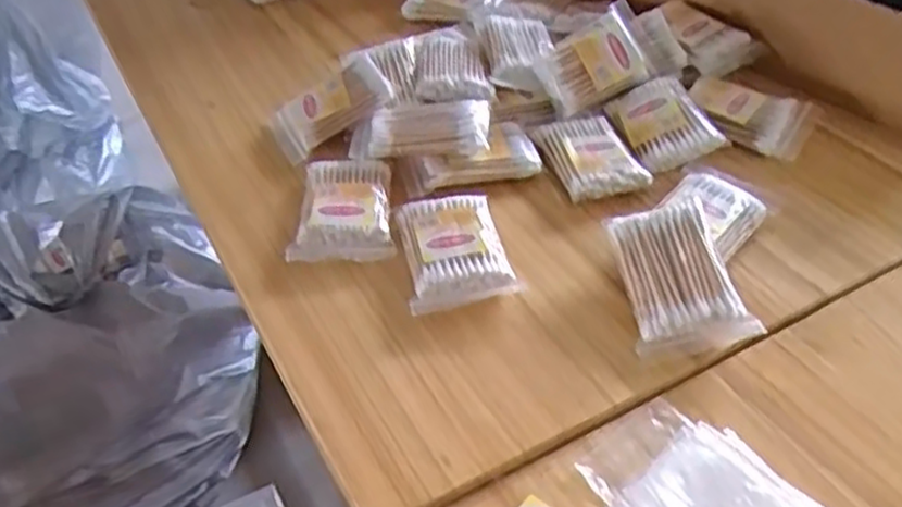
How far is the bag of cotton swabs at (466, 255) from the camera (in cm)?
48.9
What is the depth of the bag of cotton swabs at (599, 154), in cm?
55.4
